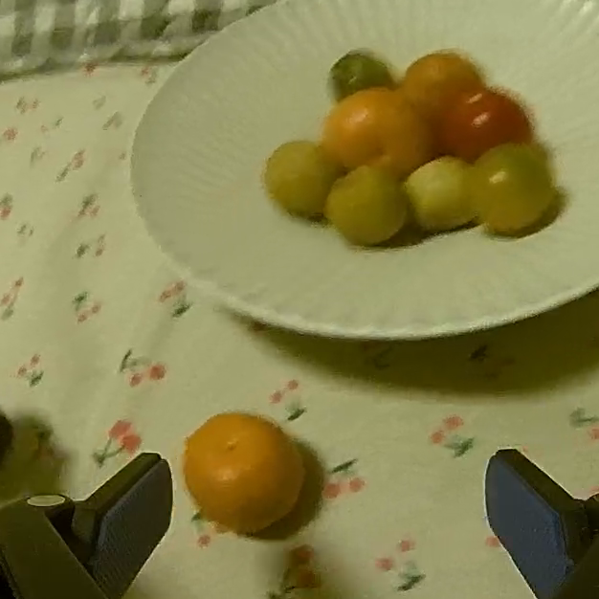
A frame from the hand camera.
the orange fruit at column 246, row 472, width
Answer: roughly 3.2 cm
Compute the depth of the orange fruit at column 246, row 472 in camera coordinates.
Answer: roughly 18.6 cm
